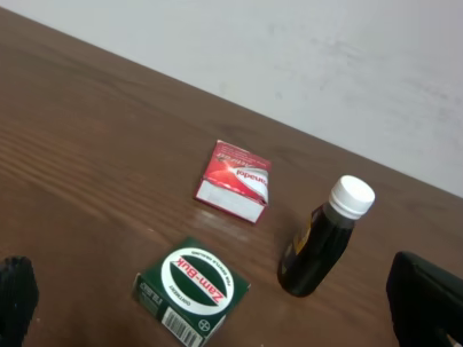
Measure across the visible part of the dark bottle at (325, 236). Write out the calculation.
Physical size: about 3.3 cm
Edges: (310, 225), (344, 250)
Apparent size = sqrt((344 - 310)^2 + (250 - 225)^2) = 42 px
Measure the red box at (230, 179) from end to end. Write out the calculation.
Physical size: about 6.5 cm
Edges: (206, 169), (267, 194)
Apparent size = sqrt((267 - 206)^2 + (194 - 169)^2) = 66 px
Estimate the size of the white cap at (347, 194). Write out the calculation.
Physical size: about 2.9 cm
Edges: (335, 185), (367, 209)
Apparent size = sqrt((367 - 335)^2 + (209 - 185)^2) = 40 px
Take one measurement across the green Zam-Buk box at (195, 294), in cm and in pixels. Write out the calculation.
Physical size: about 5.8 cm
Edges: (160, 262), (223, 320)
Apparent size = sqrt((223 - 160)^2 + (320 - 262)^2) = 86 px
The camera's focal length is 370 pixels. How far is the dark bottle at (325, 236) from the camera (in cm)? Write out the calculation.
Depth = focal length * physical size / apparent size = 370 * 3.3 / 42 = 29.1 cm
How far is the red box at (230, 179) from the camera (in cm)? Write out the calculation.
Depth = focal length * physical size / apparent size = 370 * 6.5 / 66 = 36.4 cm
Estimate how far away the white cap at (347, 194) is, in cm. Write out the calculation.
Depth = focal length * physical size / apparent size = 370 * 2.9 / 40 = 26.8 cm
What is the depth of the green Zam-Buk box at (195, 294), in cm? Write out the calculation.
Depth = focal length * physical size / apparent size = 370 * 5.8 / 86 = 25.0 cm
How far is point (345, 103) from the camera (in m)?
0.569
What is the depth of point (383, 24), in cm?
50.6
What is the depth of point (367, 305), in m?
0.340
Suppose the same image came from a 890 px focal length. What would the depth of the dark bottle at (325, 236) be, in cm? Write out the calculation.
Depth = focal length * physical size / apparent size = 890 * 3.3 / 42 = 69.9 cm
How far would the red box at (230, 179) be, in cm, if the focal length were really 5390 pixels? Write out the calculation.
Depth = focal length * physical size / apparent size = 5390 * 6.5 / 66 = 530.8 cm
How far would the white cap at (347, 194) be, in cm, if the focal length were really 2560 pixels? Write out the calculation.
Depth = focal length * physical size / apparent size = 2560 * 2.9 / 40 = 185.6 cm
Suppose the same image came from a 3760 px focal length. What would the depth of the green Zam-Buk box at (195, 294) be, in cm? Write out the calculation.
Depth = focal length * physical size / apparent size = 3760 * 5.8 / 86 = 253.6 cm
